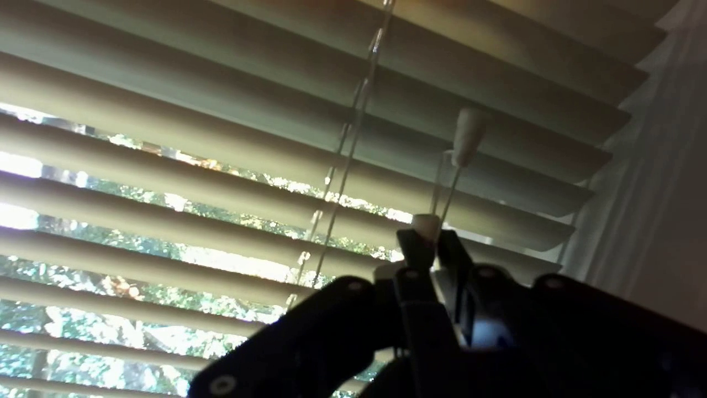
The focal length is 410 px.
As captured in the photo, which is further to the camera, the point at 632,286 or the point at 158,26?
the point at 632,286

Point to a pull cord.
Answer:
(450, 194)

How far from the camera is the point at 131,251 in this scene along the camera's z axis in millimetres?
165

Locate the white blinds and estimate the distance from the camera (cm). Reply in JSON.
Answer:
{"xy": [260, 154], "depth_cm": 16.6}

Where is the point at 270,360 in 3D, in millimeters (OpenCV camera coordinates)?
(-19, 35, 90)

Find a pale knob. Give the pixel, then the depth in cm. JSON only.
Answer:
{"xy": [426, 224], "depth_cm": 17.2}

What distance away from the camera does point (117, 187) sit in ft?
0.527

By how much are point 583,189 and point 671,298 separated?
2.62 inches

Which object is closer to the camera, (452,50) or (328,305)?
(328,305)

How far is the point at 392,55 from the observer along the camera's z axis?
0.549 feet

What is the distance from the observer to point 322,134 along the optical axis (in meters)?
0.168

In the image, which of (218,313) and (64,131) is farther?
(218,313)

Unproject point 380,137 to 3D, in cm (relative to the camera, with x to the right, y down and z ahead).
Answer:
(1.1, -2.8, 17.4)

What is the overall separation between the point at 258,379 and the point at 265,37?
0.124 m

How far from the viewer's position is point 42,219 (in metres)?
0.157

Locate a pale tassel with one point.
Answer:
(468, 136)

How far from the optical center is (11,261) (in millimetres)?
159

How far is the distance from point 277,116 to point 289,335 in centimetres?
9.4

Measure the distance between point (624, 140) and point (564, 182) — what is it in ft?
0.111

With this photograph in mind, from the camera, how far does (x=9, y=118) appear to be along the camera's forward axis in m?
0.144

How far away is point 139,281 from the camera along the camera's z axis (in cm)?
17.0
